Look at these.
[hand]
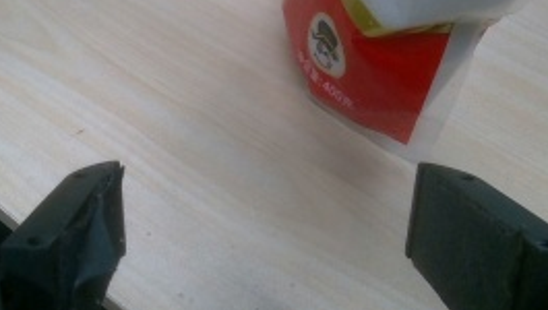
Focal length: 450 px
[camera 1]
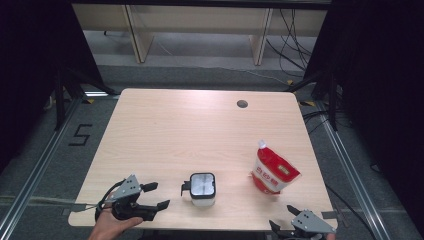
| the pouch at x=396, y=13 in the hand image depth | 13 centimetres |
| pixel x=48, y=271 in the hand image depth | 6 centimetres |
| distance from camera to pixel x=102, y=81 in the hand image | 18 centimetres |
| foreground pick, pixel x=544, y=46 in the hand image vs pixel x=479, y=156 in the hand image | Pixel x=479, y=156 in the hand image |
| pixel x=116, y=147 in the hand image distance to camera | 16 centimetres |
